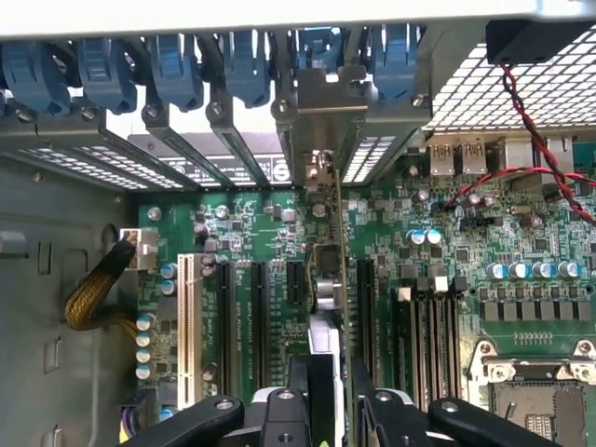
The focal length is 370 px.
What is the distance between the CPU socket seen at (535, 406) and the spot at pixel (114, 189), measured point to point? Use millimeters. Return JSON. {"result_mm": 267}
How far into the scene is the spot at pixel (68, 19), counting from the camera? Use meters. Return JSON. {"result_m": 0.072}
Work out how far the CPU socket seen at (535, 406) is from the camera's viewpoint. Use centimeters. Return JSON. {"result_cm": 20.4}
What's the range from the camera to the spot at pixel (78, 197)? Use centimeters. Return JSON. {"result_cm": 17.8}
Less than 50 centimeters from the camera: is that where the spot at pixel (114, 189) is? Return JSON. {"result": true}
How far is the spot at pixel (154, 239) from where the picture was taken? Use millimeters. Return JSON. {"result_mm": 215}
